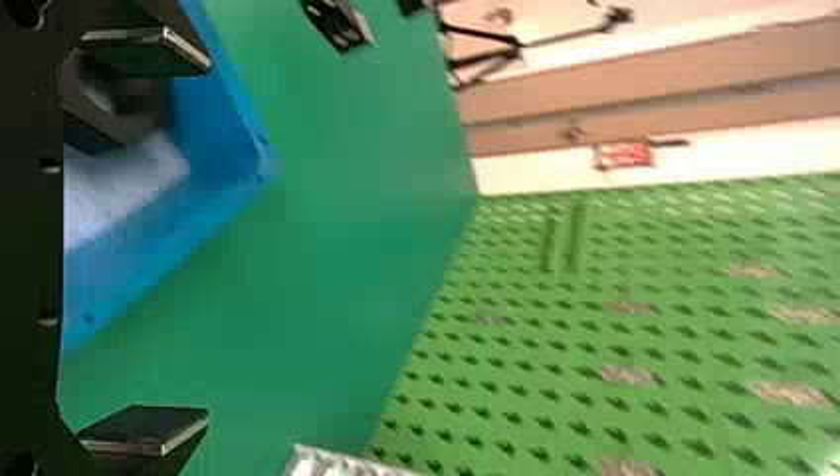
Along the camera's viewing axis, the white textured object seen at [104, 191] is 35.4 centimetres out.
